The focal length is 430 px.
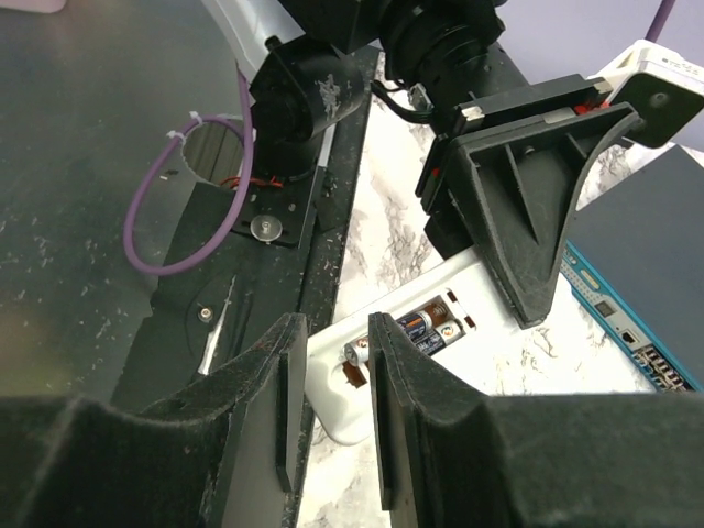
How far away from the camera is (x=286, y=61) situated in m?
0.321

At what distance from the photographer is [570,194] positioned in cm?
20.1

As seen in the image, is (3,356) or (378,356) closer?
(378,356)

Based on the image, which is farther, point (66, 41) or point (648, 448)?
point (66, 41)

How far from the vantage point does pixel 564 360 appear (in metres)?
0.431

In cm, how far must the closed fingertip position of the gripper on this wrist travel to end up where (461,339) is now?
6.7

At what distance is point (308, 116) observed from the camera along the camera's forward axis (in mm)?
340

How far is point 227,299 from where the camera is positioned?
37.6cm

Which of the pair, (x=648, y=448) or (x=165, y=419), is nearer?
(x=648, y=448)

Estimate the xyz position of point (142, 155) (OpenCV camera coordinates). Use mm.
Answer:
(-211, -110, 426)

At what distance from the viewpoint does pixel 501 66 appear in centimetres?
22.9

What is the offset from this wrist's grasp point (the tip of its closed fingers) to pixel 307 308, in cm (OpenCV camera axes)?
(-3.8, 1.9, 24.9)

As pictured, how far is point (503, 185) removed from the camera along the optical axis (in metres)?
0.201

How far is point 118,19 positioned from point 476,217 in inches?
20.97

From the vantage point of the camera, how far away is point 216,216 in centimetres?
41.3

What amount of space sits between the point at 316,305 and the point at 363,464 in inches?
5.58

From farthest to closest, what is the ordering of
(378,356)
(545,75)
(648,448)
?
1. (545,75)
2. (378,356)
3. (648,448)

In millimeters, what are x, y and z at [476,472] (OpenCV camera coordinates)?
(10, 17, 35)

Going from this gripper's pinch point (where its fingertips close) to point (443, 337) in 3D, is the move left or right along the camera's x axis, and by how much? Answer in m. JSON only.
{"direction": "right", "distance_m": 0.045}

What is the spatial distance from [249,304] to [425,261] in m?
0.182

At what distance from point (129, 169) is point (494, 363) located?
398 mm

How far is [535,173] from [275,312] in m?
0.254

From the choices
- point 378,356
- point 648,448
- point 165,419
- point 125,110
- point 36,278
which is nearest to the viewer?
point 648,448

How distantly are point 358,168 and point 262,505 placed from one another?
1.442ft

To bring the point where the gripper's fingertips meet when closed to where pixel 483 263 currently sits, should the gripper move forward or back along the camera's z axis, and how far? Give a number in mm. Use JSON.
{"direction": "forward", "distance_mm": 53}

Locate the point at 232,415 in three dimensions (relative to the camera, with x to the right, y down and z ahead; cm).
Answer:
(-1.9, 2.3, 6.6)

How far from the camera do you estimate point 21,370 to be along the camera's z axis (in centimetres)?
31.6
